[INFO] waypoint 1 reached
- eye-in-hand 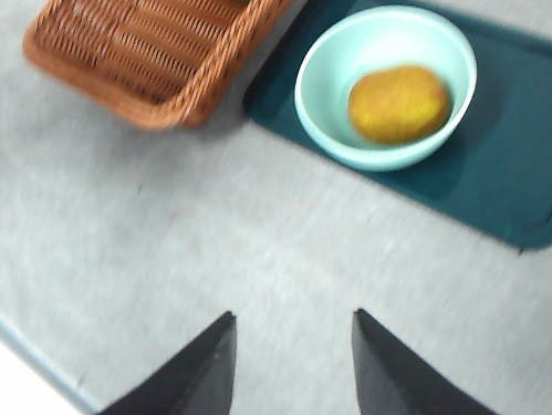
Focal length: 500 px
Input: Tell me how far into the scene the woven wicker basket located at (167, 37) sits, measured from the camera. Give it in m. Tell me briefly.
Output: 0.472 metres, roughly.
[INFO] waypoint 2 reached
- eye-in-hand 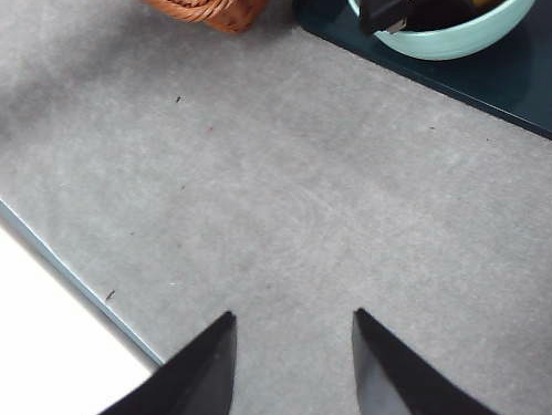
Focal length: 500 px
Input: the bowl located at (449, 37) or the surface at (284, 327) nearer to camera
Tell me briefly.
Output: Going with the bowl located at (449, 37).
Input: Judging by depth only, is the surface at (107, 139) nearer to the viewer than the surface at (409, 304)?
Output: no
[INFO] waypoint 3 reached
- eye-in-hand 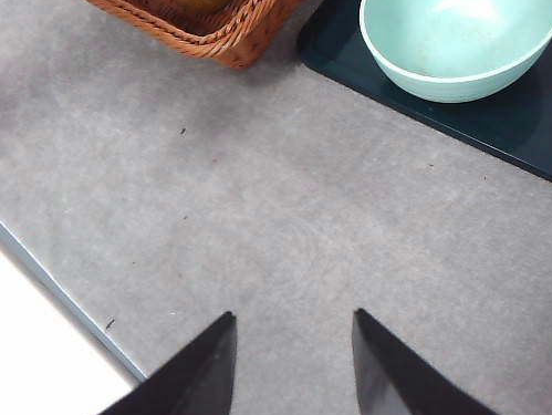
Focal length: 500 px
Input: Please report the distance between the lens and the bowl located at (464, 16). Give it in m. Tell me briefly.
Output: I'd say 0.358 metres.
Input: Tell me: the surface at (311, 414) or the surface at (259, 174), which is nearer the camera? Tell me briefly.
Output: The surface at (311, 414) is the nearer one.
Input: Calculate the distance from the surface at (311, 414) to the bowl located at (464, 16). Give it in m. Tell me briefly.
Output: Estimated: 0.292 metres.
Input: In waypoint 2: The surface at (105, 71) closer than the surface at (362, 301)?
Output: no
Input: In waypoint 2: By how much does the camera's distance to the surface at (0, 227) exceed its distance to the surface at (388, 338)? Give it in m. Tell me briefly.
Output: The surface at (0, 227) is 0.312 metres farther back.
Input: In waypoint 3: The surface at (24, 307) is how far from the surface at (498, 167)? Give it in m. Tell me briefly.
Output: That's roughly 0.356 metres.
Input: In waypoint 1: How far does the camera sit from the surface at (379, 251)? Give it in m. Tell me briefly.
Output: That's 0.358 metres.
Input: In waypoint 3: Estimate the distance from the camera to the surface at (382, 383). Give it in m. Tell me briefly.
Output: About 0.091 metres from the camera.
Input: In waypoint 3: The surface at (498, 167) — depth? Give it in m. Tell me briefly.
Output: The camera is 0.316 metres from the surface at (498, 167).
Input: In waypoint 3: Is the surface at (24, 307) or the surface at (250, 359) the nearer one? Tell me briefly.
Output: the surface at (250, 359)
